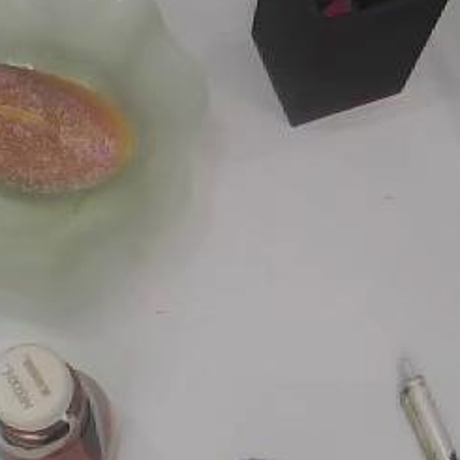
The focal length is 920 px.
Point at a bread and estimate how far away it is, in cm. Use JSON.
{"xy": [30, 128], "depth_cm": 49.8}
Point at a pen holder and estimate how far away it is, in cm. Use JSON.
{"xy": [331, 64], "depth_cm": 49.7}
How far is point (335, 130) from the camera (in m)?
0.556
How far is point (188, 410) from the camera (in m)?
0.506
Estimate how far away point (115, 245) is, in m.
0.513
